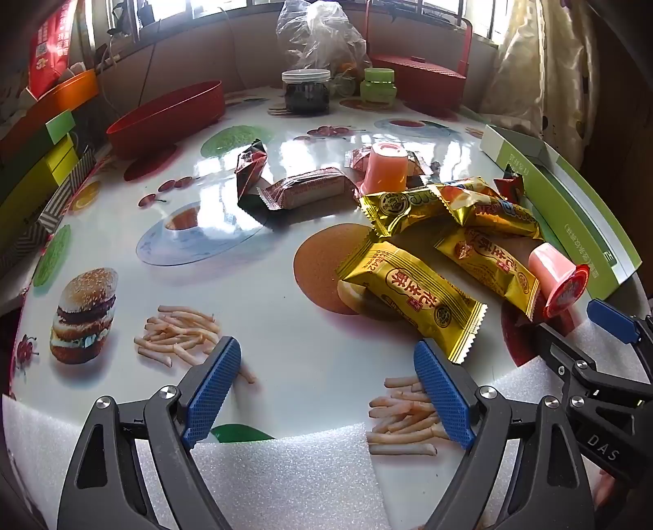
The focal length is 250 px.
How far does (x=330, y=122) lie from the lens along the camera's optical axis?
10.86 inches

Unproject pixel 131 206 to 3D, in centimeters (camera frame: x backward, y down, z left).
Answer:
(-19.2, -6.8, 19.6)

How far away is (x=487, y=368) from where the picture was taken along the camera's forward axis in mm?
109

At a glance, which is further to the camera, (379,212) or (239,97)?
(239,97)

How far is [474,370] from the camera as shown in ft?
0.358

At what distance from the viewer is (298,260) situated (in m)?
0.149

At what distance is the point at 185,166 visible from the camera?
0.742 feet

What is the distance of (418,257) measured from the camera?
151mm

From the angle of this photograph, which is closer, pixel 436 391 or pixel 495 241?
pixel 436 391

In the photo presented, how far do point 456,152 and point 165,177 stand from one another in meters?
0.329

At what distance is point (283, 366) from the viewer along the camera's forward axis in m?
0.115

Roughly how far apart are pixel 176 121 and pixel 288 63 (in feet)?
0.804

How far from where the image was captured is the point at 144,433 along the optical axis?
5.4 cm

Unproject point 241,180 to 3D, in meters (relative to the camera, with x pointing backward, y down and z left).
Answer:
(-0.176, -0.072, 0.063)

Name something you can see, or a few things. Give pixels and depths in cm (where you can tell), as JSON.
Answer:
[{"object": "red lid", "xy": [559, 281]}, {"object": "open green box", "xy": [571, 203]}, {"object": "dark jar", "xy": [306, 92], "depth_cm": 28.3}, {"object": "red oval basket", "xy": [167, 118], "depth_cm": 23.7}]

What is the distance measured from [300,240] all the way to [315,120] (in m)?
0.215

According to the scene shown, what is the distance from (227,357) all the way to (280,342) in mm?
30

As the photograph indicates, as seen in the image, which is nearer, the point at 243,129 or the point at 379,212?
the point at 379,212
